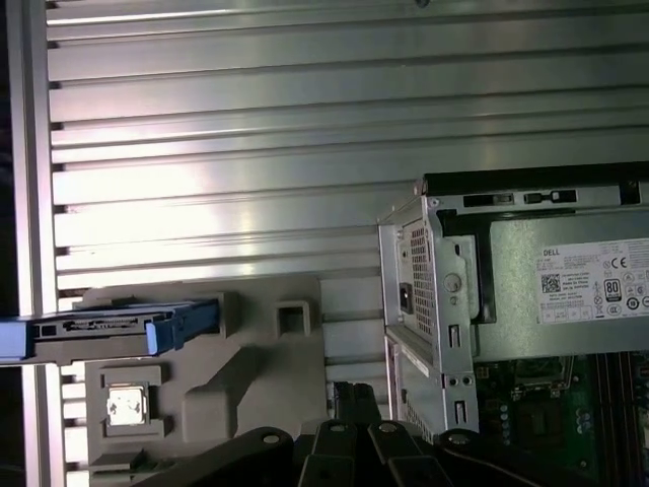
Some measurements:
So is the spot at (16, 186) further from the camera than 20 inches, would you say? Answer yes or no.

no

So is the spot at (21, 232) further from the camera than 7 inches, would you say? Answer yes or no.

yes

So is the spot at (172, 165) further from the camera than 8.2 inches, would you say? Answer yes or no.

yes

